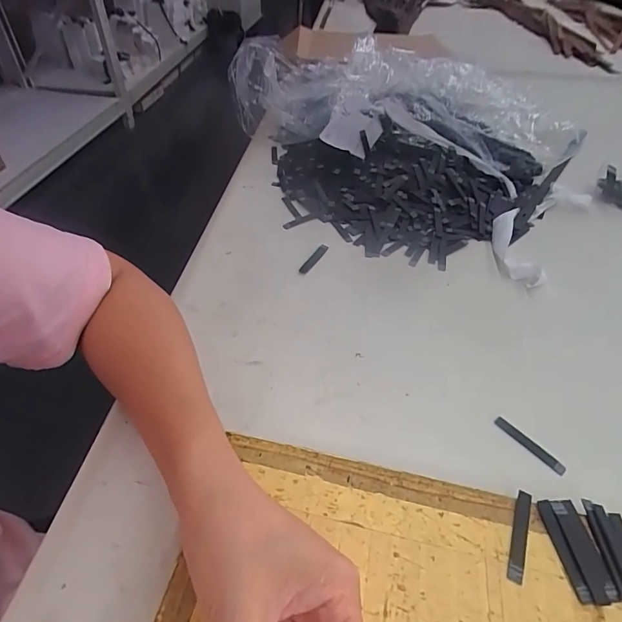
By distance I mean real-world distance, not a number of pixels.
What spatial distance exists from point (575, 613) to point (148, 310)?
0.351 metres

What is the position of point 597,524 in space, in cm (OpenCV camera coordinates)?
(19.9, 14.9, 29.0)

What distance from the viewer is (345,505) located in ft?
0.943

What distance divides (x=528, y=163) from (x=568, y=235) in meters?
0.162

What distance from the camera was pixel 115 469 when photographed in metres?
0.304

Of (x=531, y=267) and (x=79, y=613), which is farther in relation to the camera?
(x=531, y=267)

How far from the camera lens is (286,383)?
37.4 cm

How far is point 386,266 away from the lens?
0.509 m

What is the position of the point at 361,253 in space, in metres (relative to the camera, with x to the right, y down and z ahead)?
(0.063, -0.071, 0.521)

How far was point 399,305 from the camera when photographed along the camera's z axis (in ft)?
1.501

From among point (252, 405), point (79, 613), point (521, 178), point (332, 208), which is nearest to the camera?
point (79, 613)

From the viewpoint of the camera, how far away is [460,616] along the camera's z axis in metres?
0.247

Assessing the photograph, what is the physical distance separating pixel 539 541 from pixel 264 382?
233 millimetres

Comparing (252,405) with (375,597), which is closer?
(375,597)

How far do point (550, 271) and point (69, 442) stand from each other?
2.263 ft

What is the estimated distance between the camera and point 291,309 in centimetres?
43.9

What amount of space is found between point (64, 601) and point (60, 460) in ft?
1.369

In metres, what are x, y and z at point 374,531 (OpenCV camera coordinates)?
(0.042, 0.146, 0.277)

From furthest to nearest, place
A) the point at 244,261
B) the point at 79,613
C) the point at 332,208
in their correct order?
the point at 332,208 > the point at 244,261 > the point at 79,613

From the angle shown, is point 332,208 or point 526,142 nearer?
point 332,208

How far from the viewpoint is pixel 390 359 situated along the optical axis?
1.343ft

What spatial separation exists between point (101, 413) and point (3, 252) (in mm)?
418

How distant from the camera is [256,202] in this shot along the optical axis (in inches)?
23.15
